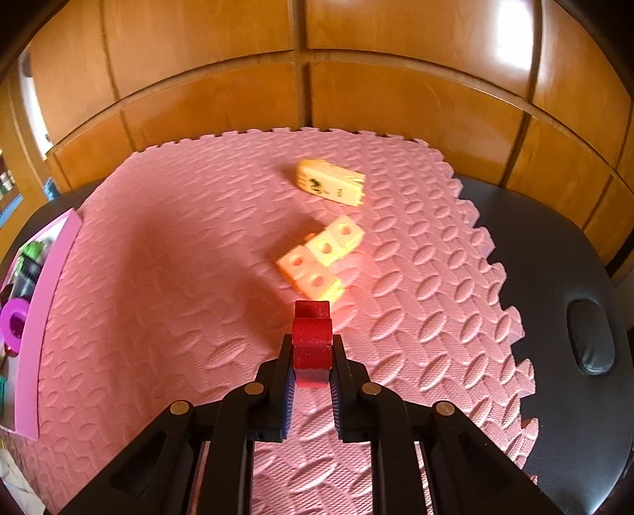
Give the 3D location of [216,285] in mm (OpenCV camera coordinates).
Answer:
(-68, 7, 166)

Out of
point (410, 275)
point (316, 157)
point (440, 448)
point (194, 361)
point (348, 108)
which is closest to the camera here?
point (440, 448)

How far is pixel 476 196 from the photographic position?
0.860 ft

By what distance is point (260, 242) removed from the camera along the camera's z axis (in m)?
0.190

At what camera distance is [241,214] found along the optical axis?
0.695ft

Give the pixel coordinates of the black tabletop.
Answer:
[563,258]

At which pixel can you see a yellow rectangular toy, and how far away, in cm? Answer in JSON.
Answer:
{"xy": [331, 182], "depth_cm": 20.1}

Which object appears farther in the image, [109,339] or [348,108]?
[348,108]

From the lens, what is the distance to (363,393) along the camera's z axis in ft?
0.251

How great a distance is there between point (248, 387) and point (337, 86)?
38.5cm

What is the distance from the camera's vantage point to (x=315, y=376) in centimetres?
10.5

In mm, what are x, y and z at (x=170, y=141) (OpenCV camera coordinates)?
(-277, -265, 365)

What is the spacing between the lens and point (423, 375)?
125 millimetres

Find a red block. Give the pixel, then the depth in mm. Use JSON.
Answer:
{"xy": [311, 343], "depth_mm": 97}

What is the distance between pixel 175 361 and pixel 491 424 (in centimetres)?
20.4

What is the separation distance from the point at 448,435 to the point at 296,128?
0.420 m

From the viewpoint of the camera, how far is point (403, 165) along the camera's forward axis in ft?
0.875

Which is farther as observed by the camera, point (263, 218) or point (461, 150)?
point (461, 150)

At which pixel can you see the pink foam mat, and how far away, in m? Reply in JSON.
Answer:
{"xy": [159, 277], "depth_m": 0.171}

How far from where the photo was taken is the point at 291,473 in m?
0.095

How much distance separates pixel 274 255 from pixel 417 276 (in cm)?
10.8
